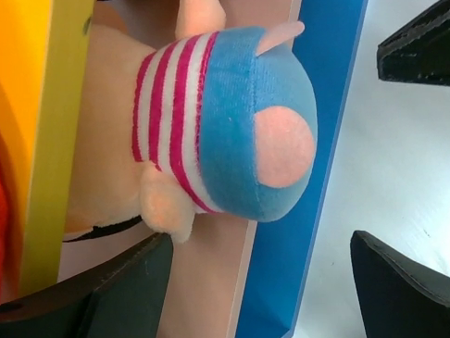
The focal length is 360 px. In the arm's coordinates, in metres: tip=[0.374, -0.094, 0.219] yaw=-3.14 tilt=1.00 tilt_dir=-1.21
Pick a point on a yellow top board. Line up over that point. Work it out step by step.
Yellow top board: at (23, 22)
Where the gripper would land: (370, 223)
Gap right in the image ≈ -0.028 m
Gap up in the image ≈ 0.064 m
Image right, in the arm's axes = (cos(yaw), sin(yaw)) = (cos(-3.14), sin(-3.14)) = (-1.000, -0.002)
Image up, in the arm's axes = (-sin(yaw), cos(yaw)) = (0.002, -1.000)
Move = gap right * image right + gap up * image up = -0.028 * (-1.000, -0.002) + 0.064 * (0.002, -1.000) = (0.028, -0.064) m
Target = tip + move = (0.374, -0.094) + (0.028, -0.064) = (0.402, -0.158) m
Length of the move = sqrt(0.028^2 + (-0.064)^2) = 0.070 m
Lined up before moving (within 0.02 m)? 0.070 >= 0.02, so no
